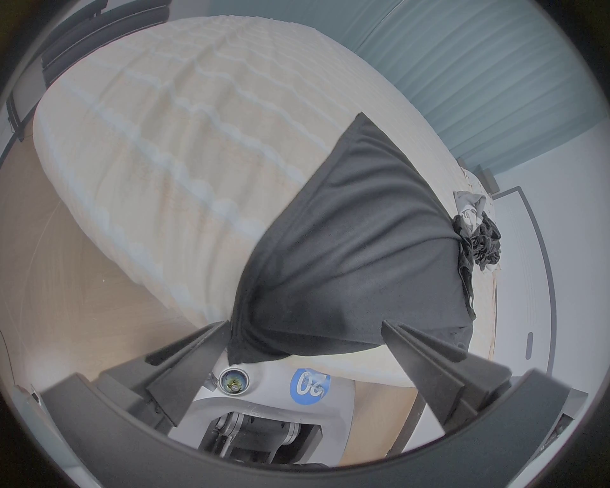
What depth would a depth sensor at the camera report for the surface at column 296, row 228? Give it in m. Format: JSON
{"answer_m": 0.141}
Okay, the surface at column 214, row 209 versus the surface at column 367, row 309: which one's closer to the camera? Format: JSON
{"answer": "surface at column 214, row 209"}
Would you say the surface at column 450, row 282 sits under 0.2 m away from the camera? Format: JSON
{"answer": false}
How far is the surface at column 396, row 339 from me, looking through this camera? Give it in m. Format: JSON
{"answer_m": 0.073}
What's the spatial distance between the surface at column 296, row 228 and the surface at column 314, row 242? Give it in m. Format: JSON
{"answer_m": 0.020}
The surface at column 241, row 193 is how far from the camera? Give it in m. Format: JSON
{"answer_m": 0.133}
